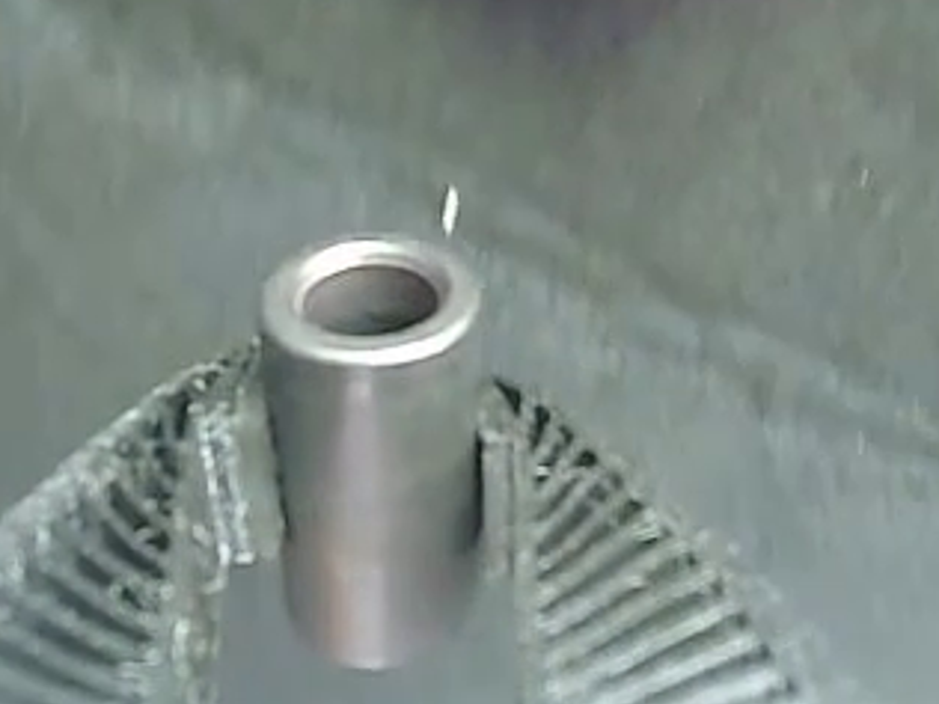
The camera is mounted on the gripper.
- breadth of the grey sleeve located at (364, 432): 0.7 inches
- approx. length of the grey sleeve located at (364, 432): 1.7 inches
